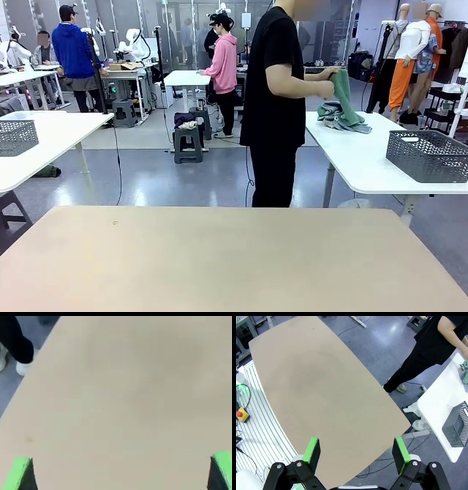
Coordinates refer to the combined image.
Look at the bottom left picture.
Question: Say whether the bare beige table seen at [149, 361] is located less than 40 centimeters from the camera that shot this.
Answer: No.

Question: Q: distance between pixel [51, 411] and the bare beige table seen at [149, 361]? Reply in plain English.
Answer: About 28.9 centimeters.

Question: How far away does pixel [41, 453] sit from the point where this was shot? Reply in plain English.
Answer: Around 74.1 centimeters.

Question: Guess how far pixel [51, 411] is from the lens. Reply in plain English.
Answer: Roughly 78.9 centimeters from the viewpoint.

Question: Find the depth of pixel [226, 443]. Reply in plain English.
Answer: It's about 71.3 centimeters away.

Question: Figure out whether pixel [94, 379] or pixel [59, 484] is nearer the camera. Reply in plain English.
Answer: Pixel [59, 484] sits closer.

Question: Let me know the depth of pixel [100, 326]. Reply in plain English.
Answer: Roughly 89.8 centimeters.

